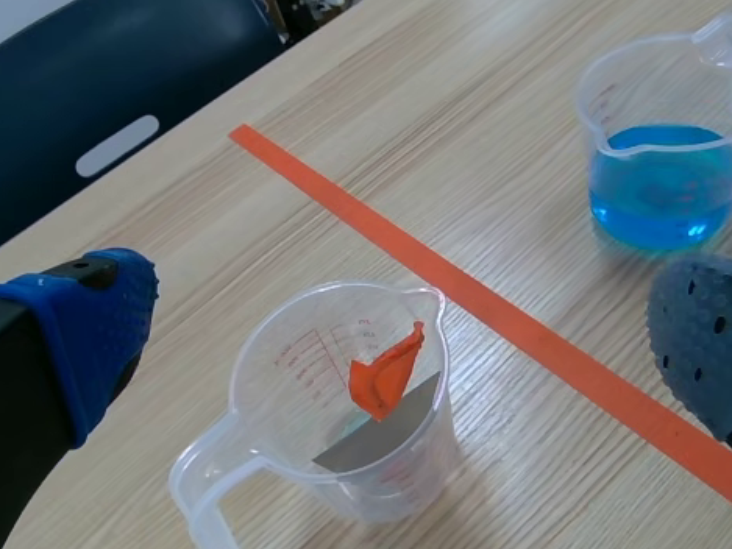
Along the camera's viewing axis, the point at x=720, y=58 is 12.9 inches out.
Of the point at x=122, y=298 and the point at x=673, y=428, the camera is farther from the point at x=673, y=428.
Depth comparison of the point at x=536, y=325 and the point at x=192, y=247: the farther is the point at x=192, y=247.
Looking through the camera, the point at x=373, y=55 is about 22.1 inches away.
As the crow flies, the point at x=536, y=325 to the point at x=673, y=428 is 3.3 inches.
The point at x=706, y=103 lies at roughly 13.7 inches from the camera.
